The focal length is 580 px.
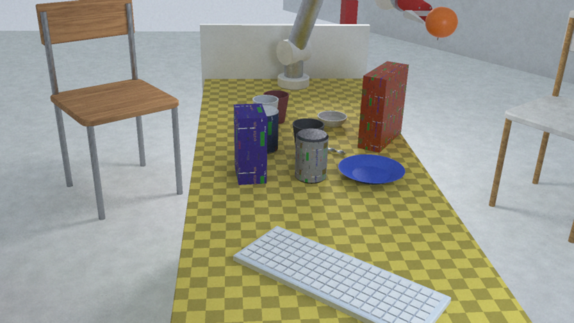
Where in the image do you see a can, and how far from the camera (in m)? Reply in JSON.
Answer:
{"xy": [311, 156], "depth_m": 1.290}

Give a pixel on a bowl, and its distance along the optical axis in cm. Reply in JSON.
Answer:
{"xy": [332, 118], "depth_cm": 168.1}

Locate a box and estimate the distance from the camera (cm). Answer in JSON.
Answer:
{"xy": [382, 106], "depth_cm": 143.7}

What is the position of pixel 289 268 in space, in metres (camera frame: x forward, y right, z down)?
(0.996, 0.004, 0.185)

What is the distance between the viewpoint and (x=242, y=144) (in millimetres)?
1268

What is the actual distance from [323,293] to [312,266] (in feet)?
0.241

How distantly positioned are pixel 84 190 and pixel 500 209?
1936 mm

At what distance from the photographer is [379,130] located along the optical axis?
146.5 centimetres

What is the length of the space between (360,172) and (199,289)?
0.556 m

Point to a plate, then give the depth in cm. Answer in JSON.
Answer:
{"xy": [371, 168], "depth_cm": 139.4}

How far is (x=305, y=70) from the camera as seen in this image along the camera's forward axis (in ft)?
6.749

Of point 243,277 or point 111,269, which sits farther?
point 111,269

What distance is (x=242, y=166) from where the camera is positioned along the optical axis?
129.1 centimetres

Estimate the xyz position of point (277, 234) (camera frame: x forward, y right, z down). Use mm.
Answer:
(1093, -18, 139)

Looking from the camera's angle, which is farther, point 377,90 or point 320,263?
point 377,90

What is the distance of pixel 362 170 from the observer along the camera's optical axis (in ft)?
4.549

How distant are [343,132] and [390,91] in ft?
0.697

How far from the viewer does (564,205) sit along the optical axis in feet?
8.829

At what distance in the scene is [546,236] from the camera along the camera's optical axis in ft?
8.015

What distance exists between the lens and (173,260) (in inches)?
87.49
